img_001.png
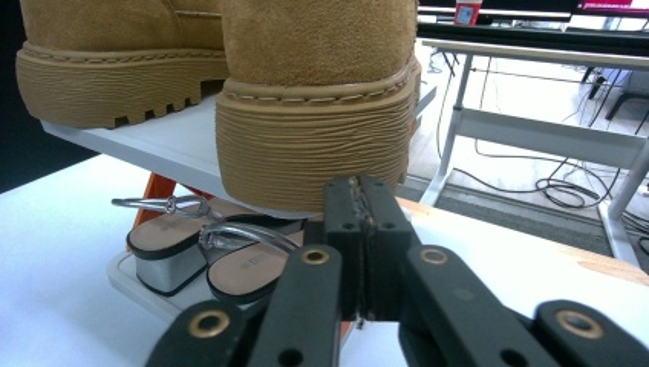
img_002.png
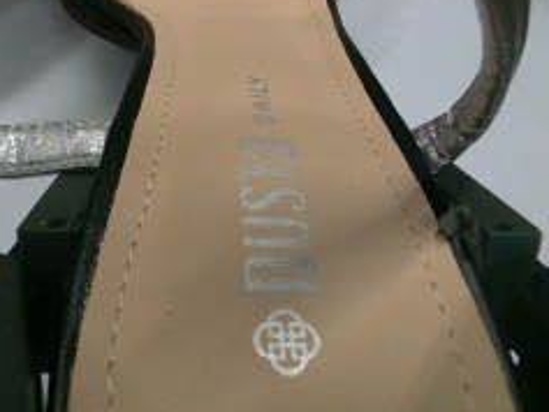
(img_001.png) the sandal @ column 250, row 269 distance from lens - 25.9cm
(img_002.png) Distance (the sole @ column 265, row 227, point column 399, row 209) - 2.2cm
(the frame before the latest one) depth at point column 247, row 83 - 11.8cm
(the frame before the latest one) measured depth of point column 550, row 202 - 160.0cm
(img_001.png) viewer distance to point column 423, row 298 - 6.2cm
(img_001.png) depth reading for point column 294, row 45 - 12.2cm
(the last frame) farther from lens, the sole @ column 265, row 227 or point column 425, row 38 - point column 425, row 38
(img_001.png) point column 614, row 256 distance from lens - 127.1cm
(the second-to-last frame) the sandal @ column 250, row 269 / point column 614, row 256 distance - 156.6cm
